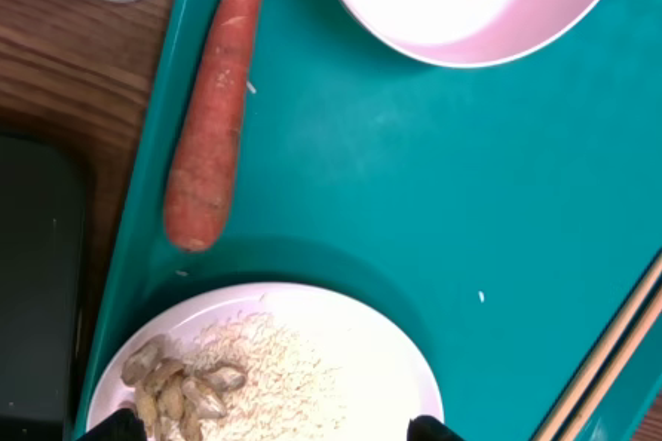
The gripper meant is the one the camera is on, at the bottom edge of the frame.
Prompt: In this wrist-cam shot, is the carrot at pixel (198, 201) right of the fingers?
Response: Nope.

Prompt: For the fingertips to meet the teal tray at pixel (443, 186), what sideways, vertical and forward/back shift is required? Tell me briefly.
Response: Roughly 82mm to the right, 2mm up and 159mm forward.

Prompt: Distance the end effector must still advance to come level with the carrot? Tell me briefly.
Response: Estimated 123mm.

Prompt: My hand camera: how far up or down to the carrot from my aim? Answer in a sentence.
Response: Go 7mm up.

